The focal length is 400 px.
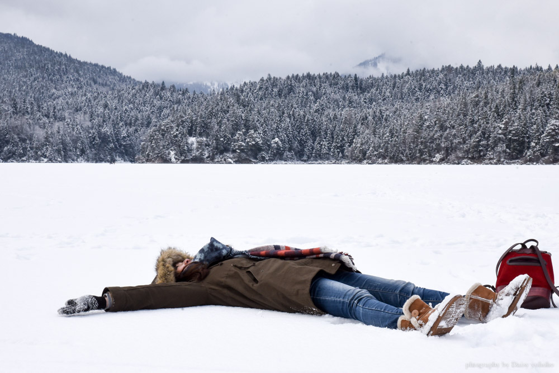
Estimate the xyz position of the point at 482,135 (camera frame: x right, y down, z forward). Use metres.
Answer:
(32.33, -8.18, 63.44)

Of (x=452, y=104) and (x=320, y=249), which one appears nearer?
(x=320, y=249)

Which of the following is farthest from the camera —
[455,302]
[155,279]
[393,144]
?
[393,144]

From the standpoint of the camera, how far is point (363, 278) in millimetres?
2666

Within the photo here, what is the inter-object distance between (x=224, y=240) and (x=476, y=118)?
71874 mm

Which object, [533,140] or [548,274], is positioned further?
[533,140]

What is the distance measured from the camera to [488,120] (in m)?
64.0

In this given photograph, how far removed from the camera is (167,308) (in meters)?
2.73

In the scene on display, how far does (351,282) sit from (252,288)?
0.66 meters

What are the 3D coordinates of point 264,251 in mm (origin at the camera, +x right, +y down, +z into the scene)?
(-105, 464, 2832)

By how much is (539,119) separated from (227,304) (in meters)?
68.9

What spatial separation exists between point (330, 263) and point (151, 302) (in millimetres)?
1227

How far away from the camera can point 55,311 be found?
274cm

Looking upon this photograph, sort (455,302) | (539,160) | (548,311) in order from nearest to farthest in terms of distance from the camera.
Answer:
(455,302) → (548,311) → (539,160)

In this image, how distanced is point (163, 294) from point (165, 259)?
274 millimetres

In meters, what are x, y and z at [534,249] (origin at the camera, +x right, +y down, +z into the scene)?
(1.75, 0.43, 2.74)

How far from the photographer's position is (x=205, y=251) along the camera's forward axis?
9.35ft

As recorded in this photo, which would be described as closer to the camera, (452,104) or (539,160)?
(539,160)

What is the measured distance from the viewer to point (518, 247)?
5273 mm

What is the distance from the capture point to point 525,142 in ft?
194

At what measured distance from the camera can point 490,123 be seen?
2491 inches

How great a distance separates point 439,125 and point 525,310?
75.5 metres

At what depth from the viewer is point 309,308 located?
252 cm
